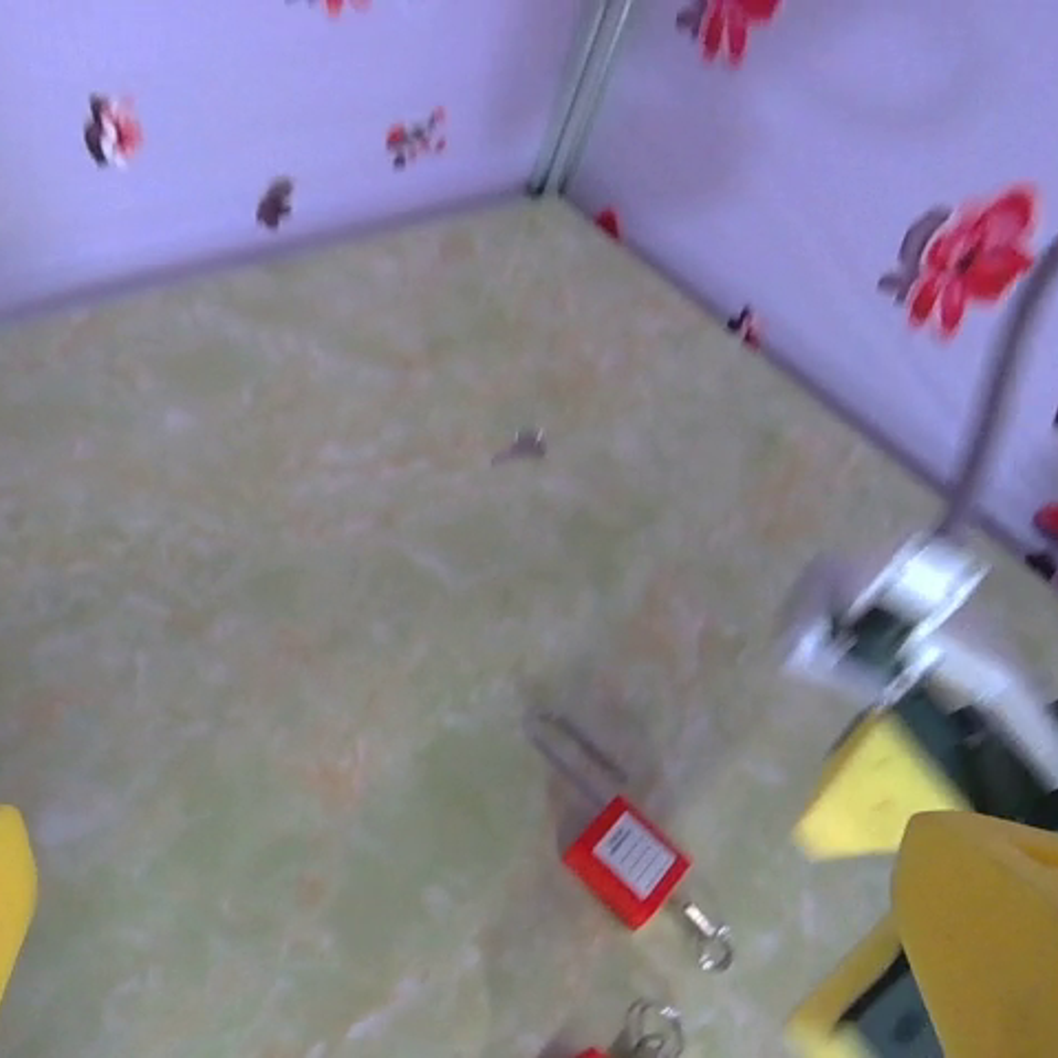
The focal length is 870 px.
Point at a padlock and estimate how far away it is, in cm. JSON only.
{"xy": [624, 860], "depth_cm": 39.0}
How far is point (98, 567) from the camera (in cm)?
44.4
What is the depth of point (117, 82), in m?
0.516
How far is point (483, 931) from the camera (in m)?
0.375
